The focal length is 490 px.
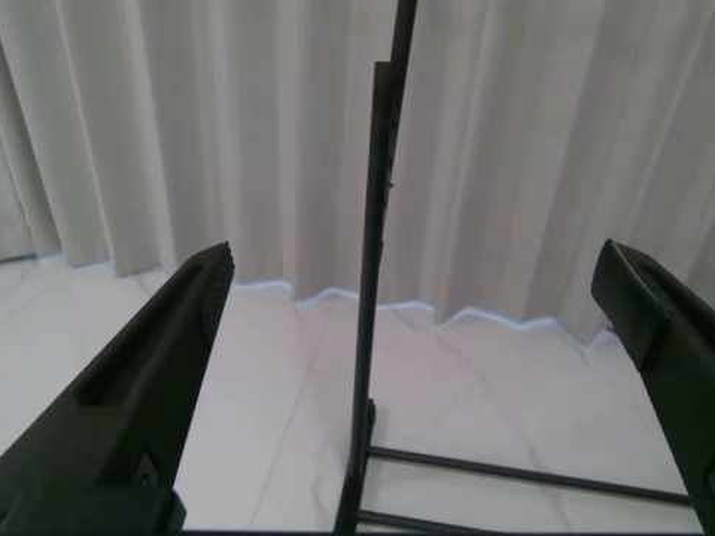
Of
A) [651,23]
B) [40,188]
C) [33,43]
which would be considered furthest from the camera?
[40,188]

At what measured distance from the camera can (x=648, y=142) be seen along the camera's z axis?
1078mm

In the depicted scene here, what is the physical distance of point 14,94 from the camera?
4.168 ft

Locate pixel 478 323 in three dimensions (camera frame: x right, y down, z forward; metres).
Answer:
(0.352, 0.162, 1.376)

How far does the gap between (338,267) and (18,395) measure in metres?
0.816

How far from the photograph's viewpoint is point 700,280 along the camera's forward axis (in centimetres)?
123.7

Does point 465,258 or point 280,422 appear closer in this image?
point 280,422

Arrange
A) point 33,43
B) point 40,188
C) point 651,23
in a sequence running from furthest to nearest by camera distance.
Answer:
1. point 40,188
2. point 33,43
3. point 651,23

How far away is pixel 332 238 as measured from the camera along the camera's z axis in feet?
4.514

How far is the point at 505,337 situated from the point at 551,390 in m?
0.214

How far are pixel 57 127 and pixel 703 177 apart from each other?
162.0cm

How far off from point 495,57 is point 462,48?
0.076m

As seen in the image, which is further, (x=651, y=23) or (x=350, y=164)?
(x=350, y=164)

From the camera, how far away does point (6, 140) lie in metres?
1.318

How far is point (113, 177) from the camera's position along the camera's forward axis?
1.326m

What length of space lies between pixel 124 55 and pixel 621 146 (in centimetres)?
121.5

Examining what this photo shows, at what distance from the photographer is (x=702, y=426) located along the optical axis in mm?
139

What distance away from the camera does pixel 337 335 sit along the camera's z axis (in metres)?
1.288

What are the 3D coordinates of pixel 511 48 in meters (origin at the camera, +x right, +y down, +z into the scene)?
(0.347, -0.492, 1.064)

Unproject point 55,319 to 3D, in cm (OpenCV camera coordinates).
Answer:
(-77.4, 13.3, 126.1)

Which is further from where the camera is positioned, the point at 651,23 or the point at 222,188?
the point at 222,188

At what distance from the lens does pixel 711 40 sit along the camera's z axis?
0.983 metres

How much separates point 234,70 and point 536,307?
3.332 feet
